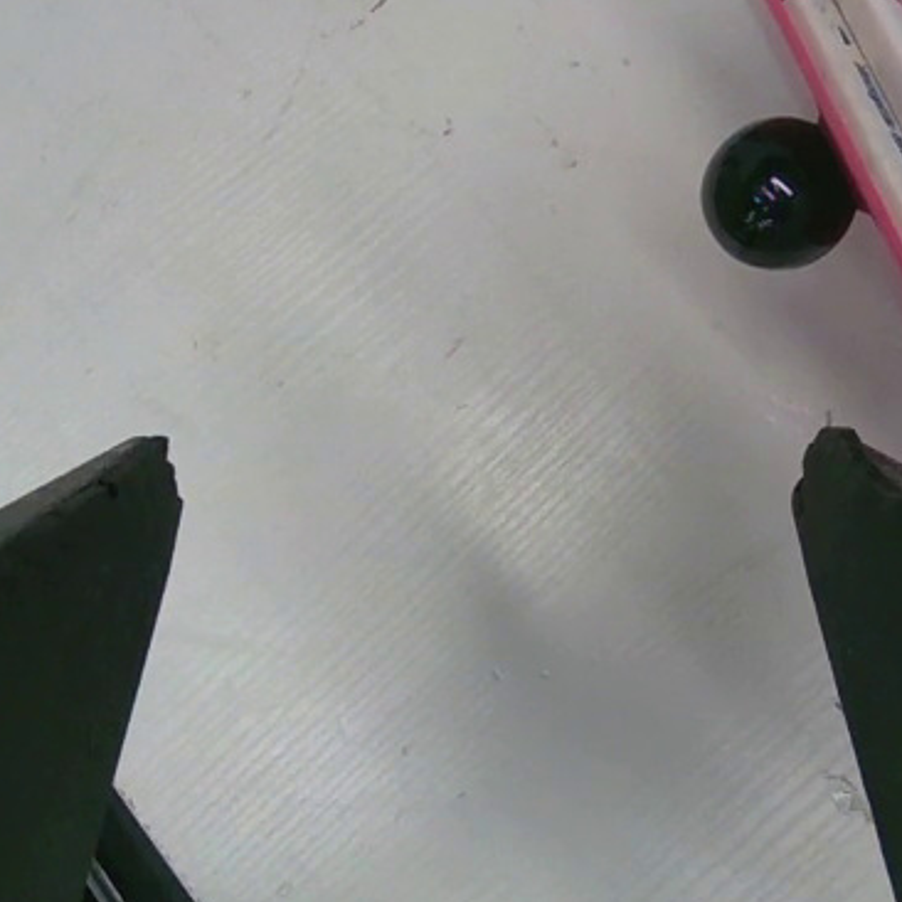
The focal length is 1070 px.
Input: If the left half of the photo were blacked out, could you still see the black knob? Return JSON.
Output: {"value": "yes"}
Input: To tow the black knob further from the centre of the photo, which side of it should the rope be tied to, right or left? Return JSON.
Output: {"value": "right"}
